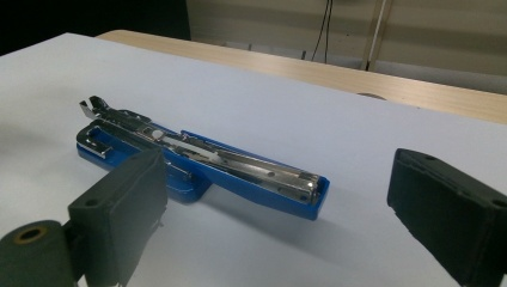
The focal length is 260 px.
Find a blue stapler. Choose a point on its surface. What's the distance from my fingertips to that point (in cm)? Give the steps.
Where the fingertips would meet: at (273, 158), depth ≈ 11.2 cm
Blue stapler: at (205, 163), depth ≈ 17.0 cm
Ahead = object depth − fingertip depth = 17.0 − 11.2 = 5.8 cm
Right of the fingertips ≈ -4.0 cm
Down from the fingertips ≈ 0.7 cm
Distance = √(ahead² + right² + down²) = √(5.8² + (-4.0)² + 0.7²) = 7.1 cm
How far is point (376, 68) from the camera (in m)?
1.30
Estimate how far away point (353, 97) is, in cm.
27.5
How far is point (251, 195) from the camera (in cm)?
15.8
